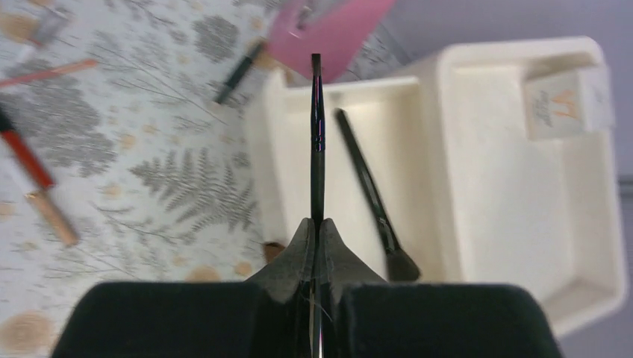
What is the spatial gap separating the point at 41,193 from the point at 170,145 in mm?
135

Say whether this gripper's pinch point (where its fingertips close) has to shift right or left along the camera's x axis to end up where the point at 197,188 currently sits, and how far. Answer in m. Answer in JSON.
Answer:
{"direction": "left", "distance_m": 0.152}

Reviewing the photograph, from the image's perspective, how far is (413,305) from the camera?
3.2cm

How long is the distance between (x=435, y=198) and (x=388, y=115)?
0.099 metres

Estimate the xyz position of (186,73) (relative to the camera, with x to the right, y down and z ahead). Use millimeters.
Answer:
(-166, -136, 398)

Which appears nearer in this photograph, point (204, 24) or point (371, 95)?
point (371, 95)

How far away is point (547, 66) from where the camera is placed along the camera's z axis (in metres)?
0.307

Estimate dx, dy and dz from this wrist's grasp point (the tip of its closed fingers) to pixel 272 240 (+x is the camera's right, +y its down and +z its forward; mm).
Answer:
(-40, 31, 128)

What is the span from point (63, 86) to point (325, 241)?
383 mm

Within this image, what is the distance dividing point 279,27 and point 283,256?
399 mm

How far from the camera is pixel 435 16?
484mm

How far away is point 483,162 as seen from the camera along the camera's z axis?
0.940 feet

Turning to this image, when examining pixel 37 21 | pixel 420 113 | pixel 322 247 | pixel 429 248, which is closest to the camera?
pixel 322 247

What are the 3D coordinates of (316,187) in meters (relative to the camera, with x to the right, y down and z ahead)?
(-0.001, 0.002, 0.144)

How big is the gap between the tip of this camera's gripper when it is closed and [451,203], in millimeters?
152

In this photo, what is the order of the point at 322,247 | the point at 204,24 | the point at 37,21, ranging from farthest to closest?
the point at 204,24, the point at 37,21, the point at 322,247

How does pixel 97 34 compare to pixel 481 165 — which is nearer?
pixel 481 165

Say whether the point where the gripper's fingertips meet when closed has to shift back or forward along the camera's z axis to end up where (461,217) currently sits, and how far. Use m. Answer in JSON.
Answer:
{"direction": "forward", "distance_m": 0.109}

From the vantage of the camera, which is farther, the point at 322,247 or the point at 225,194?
the point at 225,194

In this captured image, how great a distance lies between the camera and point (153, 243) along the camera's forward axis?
381 mm

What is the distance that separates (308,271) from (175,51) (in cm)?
40.0

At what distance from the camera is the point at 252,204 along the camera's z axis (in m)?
0.436

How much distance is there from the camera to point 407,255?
0.328m

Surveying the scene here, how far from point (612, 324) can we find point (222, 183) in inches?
22.55

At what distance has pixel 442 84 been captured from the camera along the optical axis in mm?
250

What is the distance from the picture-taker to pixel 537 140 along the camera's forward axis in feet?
1.025

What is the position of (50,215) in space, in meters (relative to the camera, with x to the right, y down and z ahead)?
(-0.279, 0.034, 0.331)
